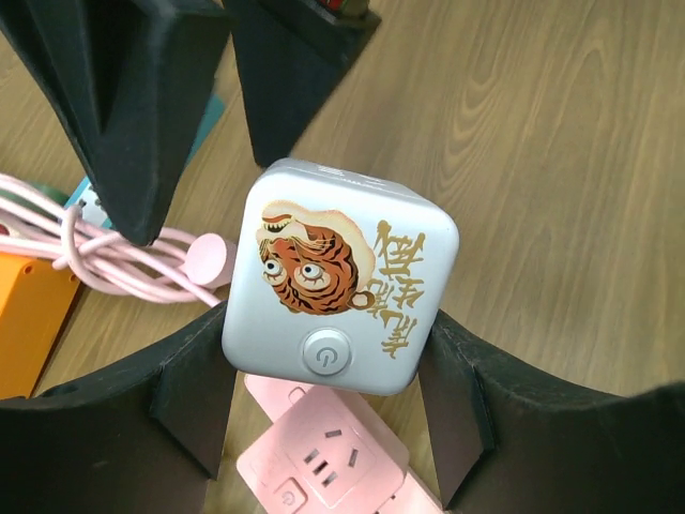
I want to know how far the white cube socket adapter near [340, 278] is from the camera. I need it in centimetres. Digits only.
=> 10.8
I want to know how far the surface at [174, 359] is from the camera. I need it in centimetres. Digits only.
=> 9.1
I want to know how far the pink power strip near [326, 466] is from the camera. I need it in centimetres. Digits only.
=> 19.0
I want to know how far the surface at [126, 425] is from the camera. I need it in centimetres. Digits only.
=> 6.7
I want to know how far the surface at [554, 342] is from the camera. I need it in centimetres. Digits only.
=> 26.8
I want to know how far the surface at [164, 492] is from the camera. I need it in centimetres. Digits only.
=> 8.1
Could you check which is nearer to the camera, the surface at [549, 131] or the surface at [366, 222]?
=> surface at [366, 222]
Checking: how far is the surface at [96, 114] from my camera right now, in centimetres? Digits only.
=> 10.2
